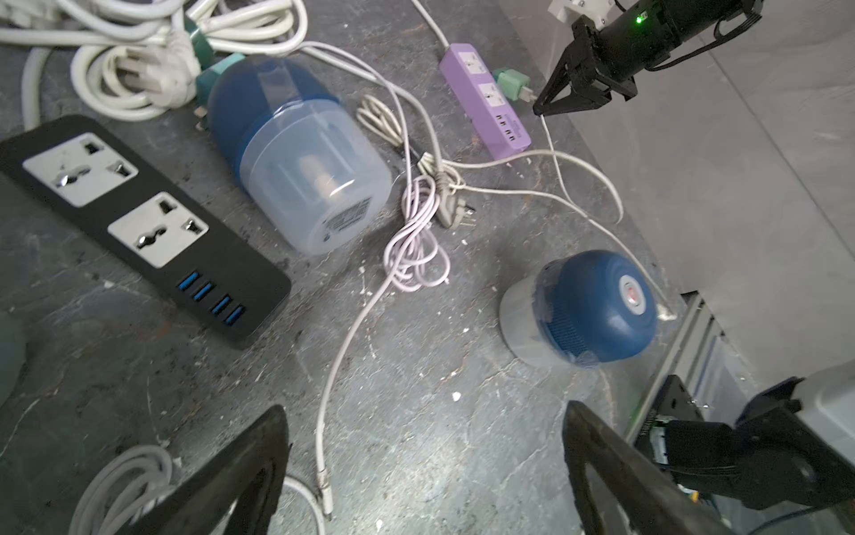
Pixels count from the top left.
Q1. Compared with the purple power strip near (x=494, y=117), which side is the black power strip near (x=111, y=177) on in the image, left or right?
A1. Left.

Q2. In terms of distance from the camera, is the black power strip near (x=111, y=177) closer or farther than the purple power strip near (x=494, y=117)?
A2. Closer.

